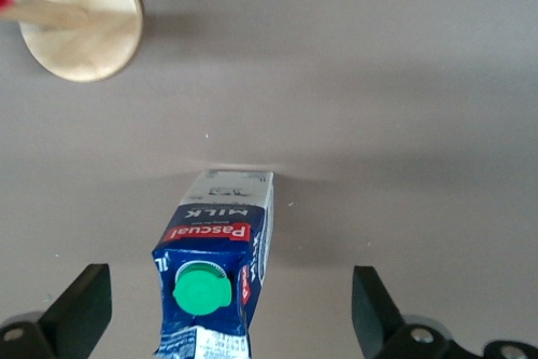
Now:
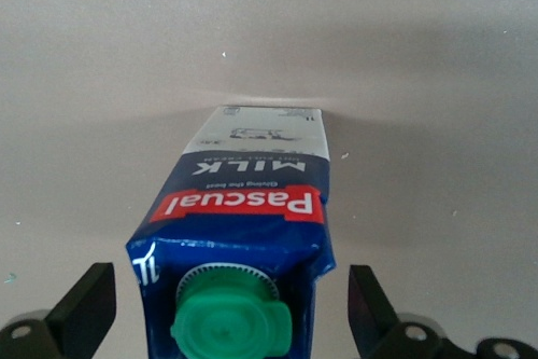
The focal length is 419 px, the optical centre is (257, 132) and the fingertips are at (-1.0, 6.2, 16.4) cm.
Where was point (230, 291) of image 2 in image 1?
[202, 274]
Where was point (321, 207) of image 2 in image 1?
[249, 233]
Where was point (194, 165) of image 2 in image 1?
[185, 212]
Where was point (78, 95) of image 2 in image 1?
[106, 163]
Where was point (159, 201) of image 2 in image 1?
[167, 231]
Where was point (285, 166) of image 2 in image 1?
[236, 212]
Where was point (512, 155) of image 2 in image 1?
[406, 202]
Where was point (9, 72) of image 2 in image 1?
[59, 148]
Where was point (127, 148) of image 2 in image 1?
[139, 200]
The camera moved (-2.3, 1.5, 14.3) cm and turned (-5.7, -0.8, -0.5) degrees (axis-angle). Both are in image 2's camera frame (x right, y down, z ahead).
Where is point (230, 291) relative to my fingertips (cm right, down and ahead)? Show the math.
Same point in image 1: (202, 274)
Lens distortion: small
With the camera's turn undone = (202, 274) rotated by (5.7, 0.8, 0.5) degrees = (208, 228)
Disparity in y = 228 - 291 = -63 px
Pixels from centre = 228 - 132 = 96 px
Depth = (focal length · move down - pixels from centre · move ahead) / disparity = (419 · 1.5 - 96 · 14.3) / (-63) = (628.5 - 1372.8) / (-63) = -744.3 / (-63) = 11.8 cm
Right of the camera = (x - centre x) · depth / focal length = (230 - 257) · 11.8 / 419 = -0.8 cm
Down from the camera = (y - centre y) · depth / focal length = (291 - 132) · 11.8 / 419 = 4.5 cm
From the fingertips = (right, down, depth) - fingertips = (-0.8, 4.5, 11.8) - (-1.0, 6.2, 16.4) = (0.2, -1.7, -4.6) cm
Between the fingers? no
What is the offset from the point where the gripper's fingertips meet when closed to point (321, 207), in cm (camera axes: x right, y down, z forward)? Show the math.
Same point in image 1: (249, 233)
Lens distortion: small
With the camera's turn undone = (249, 233) rotated by (5.7, 0.8, 0.5) degrees = (254, 190)
Disparity in x = 254 - 321 = -67 px
Pixels from centre = 254 - 257 = -3 px
Depth = (focal length · move right - pixels from centre · move ahead) / disparity = (419 · (-2.3) - (-3) · 14.3) / (-67) = (-963.7 - (-42.9)) / (-67) = -920.8 / (-67) = 13.7 cm
Right of the camera = (x - centre x) · depth / focal length = (321 - 257) · 13.7 / 419 = 2.1 cm
Down from the camera = (y - centre y) · depth / focal length = (207 - 132) · 13.7 / 419 = 2.5 cm
From the fingertips = (right, down, depth) - fingertips = (2.1, 2.5, 13.7) - (-1.0, 6.2, 16.4) = (3.1, -3.7, -2.7) cm
Between the fingers? no
